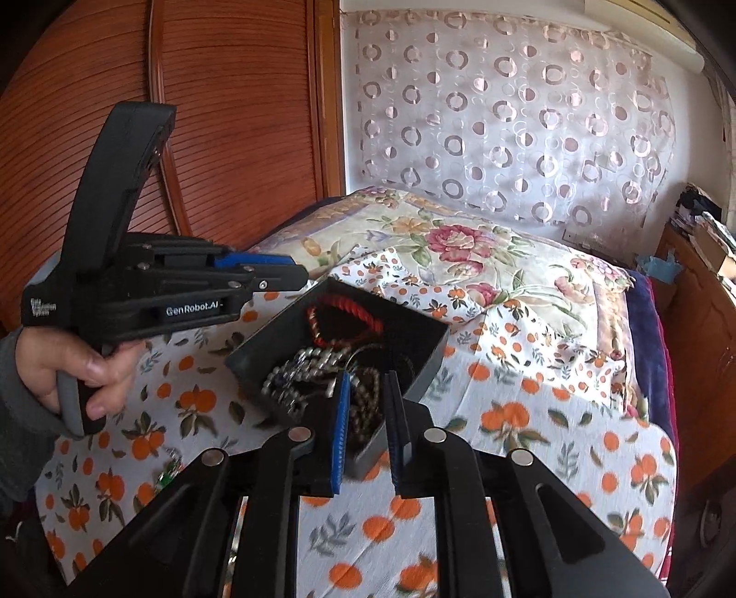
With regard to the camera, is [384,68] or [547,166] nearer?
[547,166]

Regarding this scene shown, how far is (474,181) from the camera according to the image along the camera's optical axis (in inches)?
66.52

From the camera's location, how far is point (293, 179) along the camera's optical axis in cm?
109.2

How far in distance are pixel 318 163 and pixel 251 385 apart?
1237mm

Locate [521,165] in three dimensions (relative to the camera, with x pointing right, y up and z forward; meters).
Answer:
(0.992, 0.929, 1.445)

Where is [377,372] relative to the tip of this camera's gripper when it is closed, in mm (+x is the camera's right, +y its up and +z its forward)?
(7, -10, 81)

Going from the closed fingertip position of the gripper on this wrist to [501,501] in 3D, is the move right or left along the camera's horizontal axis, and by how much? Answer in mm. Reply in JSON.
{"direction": "right", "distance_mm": 35}

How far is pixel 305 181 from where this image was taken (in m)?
1.156

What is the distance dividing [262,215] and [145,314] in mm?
1052

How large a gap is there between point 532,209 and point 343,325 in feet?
6.081

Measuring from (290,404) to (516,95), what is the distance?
195.2cm

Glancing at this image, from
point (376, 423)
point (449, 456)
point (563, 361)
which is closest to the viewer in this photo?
point (449, 456)

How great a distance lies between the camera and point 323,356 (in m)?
0.252

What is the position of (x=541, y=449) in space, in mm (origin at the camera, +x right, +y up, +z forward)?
(142, -112, 177)

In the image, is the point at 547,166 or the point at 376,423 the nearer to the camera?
the point at 376,423

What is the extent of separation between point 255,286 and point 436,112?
1969 mm

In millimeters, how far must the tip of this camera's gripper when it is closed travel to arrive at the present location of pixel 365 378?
80

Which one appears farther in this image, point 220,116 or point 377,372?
point 220,116

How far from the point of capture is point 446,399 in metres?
0.224

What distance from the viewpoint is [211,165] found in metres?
0.739

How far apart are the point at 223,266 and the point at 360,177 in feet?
7.291

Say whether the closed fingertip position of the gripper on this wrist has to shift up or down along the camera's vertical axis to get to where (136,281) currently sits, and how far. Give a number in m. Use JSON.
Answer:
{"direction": "up", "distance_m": 0.049}

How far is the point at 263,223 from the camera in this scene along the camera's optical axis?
3.416 feet

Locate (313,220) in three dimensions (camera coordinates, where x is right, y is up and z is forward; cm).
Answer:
(-19.9, 33.5, 101.1)

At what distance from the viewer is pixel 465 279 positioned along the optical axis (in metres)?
0.820

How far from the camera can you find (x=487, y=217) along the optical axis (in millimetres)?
1791

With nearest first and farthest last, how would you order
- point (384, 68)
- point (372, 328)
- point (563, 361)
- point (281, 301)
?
point (372, 328)
point (281, 301)
point (563, 361)
point (384, 68)
